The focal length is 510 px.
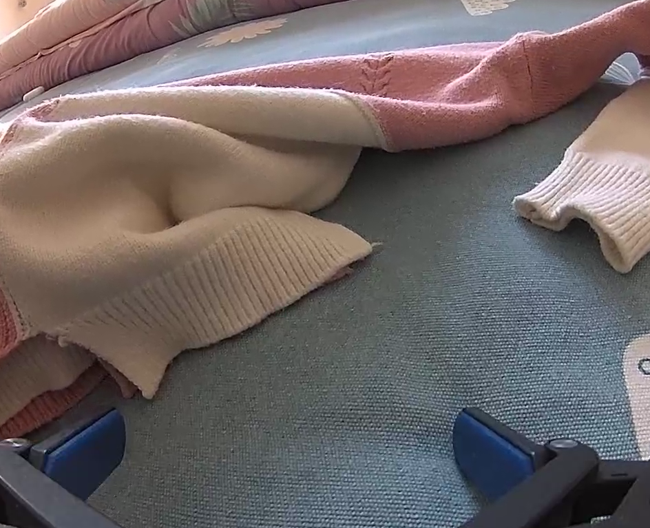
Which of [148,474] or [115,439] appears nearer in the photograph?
[115,439]

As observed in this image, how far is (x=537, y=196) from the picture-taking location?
0.208 meters

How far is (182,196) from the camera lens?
0.206m

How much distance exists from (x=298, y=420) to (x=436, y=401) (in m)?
0.045

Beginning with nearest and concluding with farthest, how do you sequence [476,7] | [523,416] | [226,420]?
[523,416]
[226,420]
[476,7]

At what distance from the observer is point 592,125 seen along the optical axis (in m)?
0.245

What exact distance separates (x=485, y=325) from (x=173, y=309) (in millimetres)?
115

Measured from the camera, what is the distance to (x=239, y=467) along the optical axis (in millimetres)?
153

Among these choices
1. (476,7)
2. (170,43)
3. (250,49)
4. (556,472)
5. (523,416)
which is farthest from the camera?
(170,43)

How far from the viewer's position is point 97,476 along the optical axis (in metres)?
0.109

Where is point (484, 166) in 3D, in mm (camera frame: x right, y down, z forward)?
(81, -50, 251)

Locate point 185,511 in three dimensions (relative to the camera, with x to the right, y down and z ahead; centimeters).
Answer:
(-4.2, 7.6, 14.2)

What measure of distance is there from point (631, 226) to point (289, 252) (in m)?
0.138

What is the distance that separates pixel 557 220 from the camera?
0.650 feet

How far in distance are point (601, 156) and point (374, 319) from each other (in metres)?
0.138

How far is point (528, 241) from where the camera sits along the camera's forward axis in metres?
0.201

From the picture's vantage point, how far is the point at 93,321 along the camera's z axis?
175 mm

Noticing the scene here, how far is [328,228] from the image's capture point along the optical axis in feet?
0.731

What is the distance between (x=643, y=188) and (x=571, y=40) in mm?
122

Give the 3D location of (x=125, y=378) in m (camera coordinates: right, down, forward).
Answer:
(-0.078, 0.044, 0.188)

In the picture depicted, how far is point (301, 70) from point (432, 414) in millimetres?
277

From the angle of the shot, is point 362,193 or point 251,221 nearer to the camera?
point 251,221

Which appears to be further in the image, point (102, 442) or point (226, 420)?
point (226, 420)
